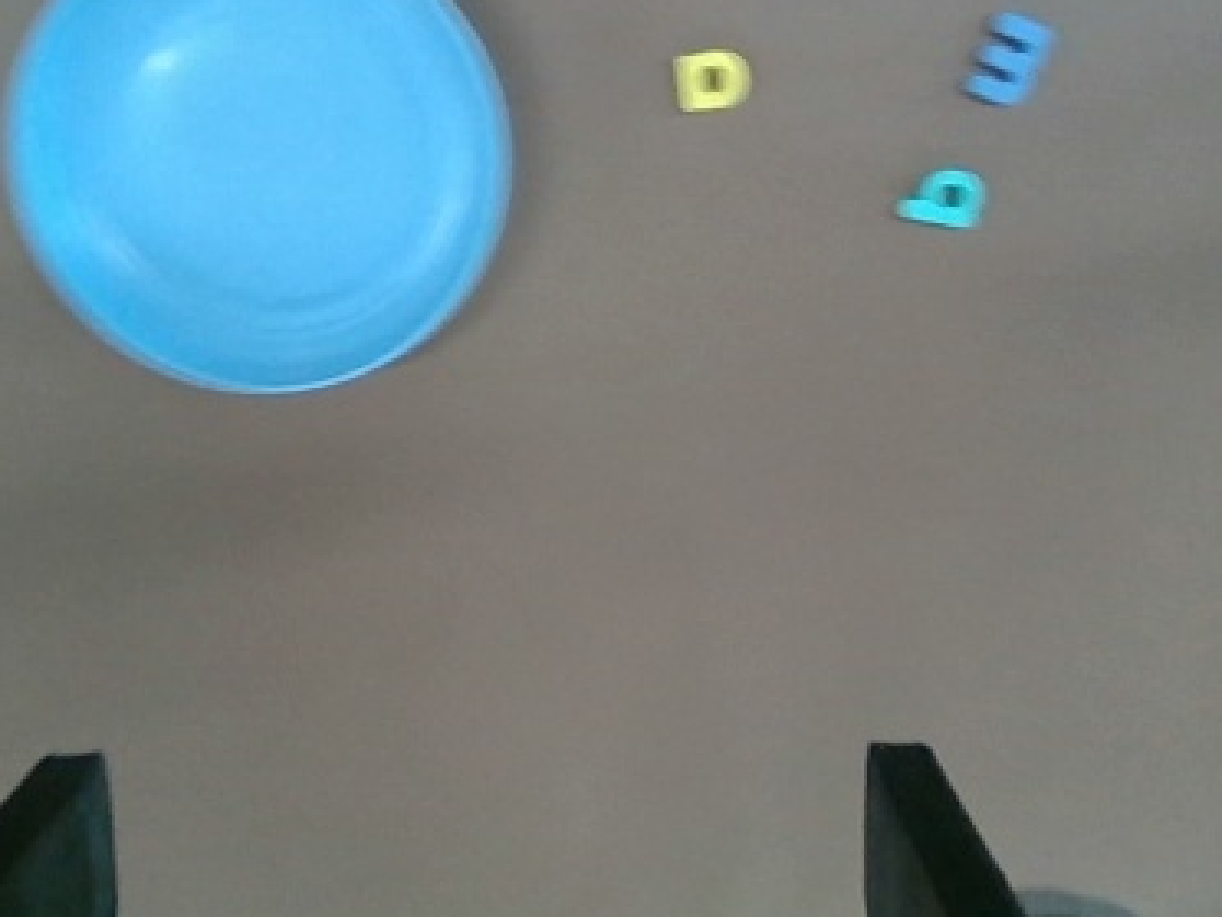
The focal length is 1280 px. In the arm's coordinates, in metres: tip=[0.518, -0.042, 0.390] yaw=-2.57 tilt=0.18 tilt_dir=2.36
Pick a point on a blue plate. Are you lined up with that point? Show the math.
Blue plate: pixel (261, 146)
Where the gripper would land: (514, 196)
Error right in the image: about -0.105 m
Error up in the image: about 0.025 m
Image right, in the arm's axes = (cos(yaw), sin(yaw)) = (cos(-2.57), sin(-2.57)) = (-0.841, -0.541)
Image up, in the arm's axes = (-sin(yaw), cos(yaw)) = (0.541, -0.841)
Move = error right * image right + error up * image up = -0.105 * (-0.841, -0.541) + 0.025 * (0.541, -0.841) = (0.102, 0.036) m
Target = tip + move = (0.518, -0.042) + (0.102, 0.036) = (0.620, -0.006) m
Distance to move = sqrt(0.102^2 + 0.036^2) = 0.108 m
Lined up (within 0.02 m)? 0.108 >= 0.02, so no
